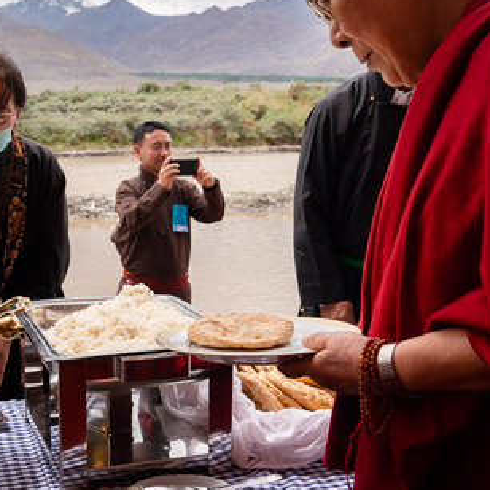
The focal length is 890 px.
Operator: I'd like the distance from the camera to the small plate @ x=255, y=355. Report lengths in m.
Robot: 1.13 m, roughly.
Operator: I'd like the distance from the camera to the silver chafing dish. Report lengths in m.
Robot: 1.32 m, roughly.
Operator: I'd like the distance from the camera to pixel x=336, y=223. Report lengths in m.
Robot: 2.51 m, roughly.
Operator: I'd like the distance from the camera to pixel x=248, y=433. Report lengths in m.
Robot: 1.41 m, roughly.
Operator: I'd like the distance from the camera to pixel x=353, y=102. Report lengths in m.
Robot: 2.50 m, roughly.
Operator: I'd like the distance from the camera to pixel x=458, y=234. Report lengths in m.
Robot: 0.98 m, roughly.
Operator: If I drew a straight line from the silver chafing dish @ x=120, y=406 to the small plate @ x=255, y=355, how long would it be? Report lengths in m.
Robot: Approximately 0.29 m.
